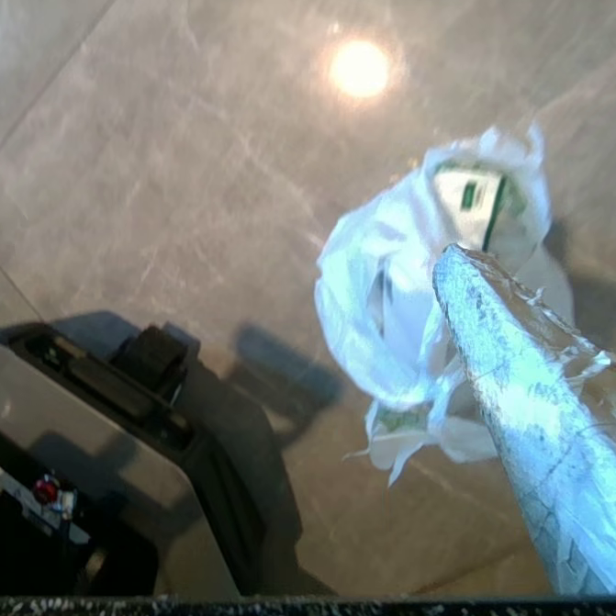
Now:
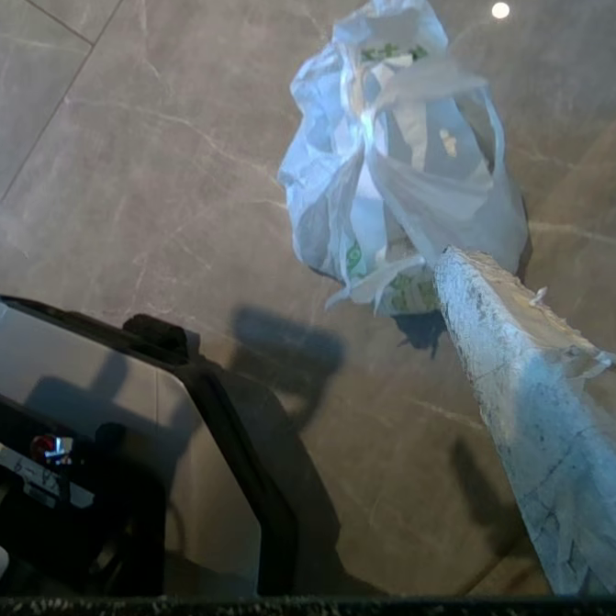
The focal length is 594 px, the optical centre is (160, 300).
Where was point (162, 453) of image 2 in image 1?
[160, 530]
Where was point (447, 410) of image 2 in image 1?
[423, 467]
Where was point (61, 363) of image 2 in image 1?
[67, 425]
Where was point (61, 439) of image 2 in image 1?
[63, 493]
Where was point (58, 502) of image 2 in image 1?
[55, 533]
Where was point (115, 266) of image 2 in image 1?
[121, 252]
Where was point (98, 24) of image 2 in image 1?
out of view
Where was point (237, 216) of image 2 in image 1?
[260, 235]
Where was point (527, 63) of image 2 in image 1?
out of view
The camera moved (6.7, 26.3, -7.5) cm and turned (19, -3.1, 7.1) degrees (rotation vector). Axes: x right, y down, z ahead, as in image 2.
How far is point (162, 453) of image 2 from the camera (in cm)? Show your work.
In image 1: (160, 530)
Lens distortion: small
Corrected for the turn = (160, 530) rotated by (-19, 3.1, -7.1) degrees = (245, 798)
Disparity in y = 798 - 453 = 345 px
Pixels from centre = 798 - 300 = 498 px
Depth = (focal length · move down - pixels from centre · move ahead) / disparity = (594 · 26.3 - 498 · (-7.5)) / 345 = (15622.2 - (-3735)) / 345 = 19357.2 / 345 = 56.1 cm
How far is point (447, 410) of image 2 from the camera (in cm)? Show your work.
In image 1: (423, 467)
Lens distortion: small
Corrected for the turn = (423, 467) rotated by (-19, 3.1, -7.1) degrees = (546, 674)
Disparity in y = 674 - 410 = 264 px
Pixels from centre = 674 - 300 = 374 px
Depth = (focal length · move down - pixels from centre · move ahead) / disparity = (594 · 26.3 - 374 · (-7.5)) / 264 = (15622.2 - (-2805)) / 264 = 18427.2 / 264 = 69.8 cm
